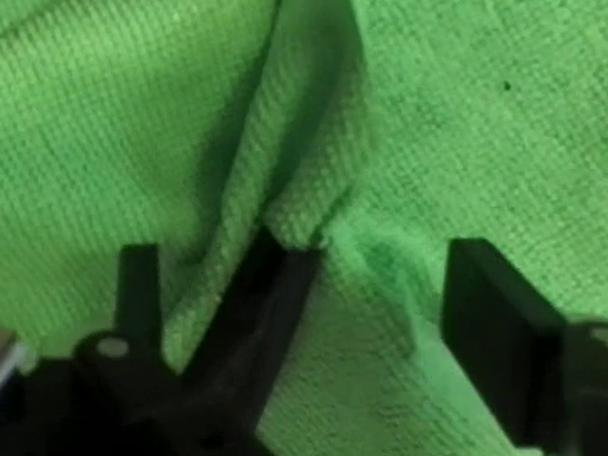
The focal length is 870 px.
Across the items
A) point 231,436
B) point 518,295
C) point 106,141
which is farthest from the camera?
point 106,141

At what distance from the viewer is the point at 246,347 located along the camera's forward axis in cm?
16.4

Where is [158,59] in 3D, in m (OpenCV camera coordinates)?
(-0.030, -0.035, 0.177)

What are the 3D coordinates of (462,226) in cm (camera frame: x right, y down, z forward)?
(3.3, -0.1, 19.4)

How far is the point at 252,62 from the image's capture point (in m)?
0.18

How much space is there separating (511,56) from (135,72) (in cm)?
7.9

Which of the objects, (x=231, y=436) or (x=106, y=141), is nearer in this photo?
(x=231, y=436)

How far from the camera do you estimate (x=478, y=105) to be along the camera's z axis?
190 millimetres

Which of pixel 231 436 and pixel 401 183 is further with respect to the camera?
pixel 401 183

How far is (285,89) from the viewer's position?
178 millimetres

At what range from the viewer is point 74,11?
172mm

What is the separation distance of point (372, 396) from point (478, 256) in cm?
4.3

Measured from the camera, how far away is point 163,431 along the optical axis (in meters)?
0.10

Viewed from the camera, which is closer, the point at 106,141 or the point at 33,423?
the point at 33,423

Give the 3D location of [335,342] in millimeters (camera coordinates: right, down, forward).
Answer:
(6, 24, 186)

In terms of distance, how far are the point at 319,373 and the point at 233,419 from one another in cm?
9.0

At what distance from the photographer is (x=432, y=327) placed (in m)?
0.19

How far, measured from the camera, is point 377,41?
0.596 feet

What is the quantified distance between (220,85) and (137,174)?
26 millimetres

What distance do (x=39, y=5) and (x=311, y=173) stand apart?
2.66 inches

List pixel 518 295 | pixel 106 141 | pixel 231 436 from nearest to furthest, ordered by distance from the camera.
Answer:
pixel 231 436
pixel 518 295
pixel 106 141

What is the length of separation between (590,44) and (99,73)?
103 millimetres

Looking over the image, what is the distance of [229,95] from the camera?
18.3 cm
